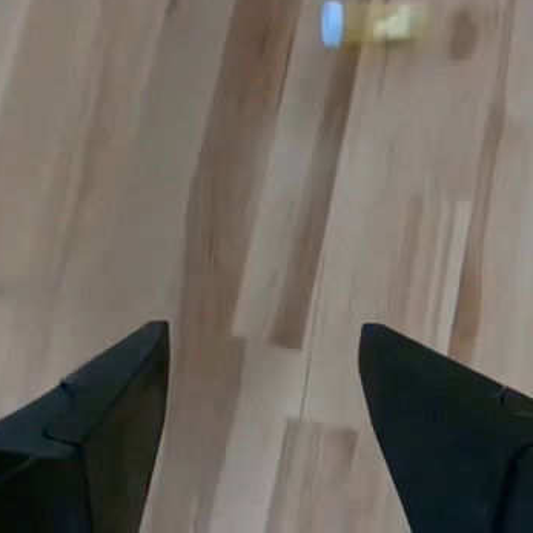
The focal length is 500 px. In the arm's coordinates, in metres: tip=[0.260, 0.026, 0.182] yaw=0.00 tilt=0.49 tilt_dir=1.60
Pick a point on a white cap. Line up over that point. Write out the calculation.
White cap: at (334, 13)
Going straight down, the gripper lands at: (250, 337)
Gap right in the picture ≈ 0.054 m
Gap up in the picture ≈ 0.207 m
Picture right, in the arm's axes = (cos(yaw), sin(yaw)) = (cos(0.00), sin(0.00)) = (1.000, 0.000)
Picture up, in the arm's axes = (-sin(yaw), cos(yaw)) = (0.000, 1.000)
Move = gap right × picture right + gap up × picture up = 0.054 × (1.000, 0.000) + 0.207 × (0.000, 1.000) = (0.054, 0.207) m
Target = tip + move = (0.260, 0.026) + (0.054, 0.207) = (0.314, 0.233) m
Length of the move = √(0.054² + 0.207²) = 0.214 m
Lined up before the move (within 0.02 m)? 0.214 ≥ 0.02, so no
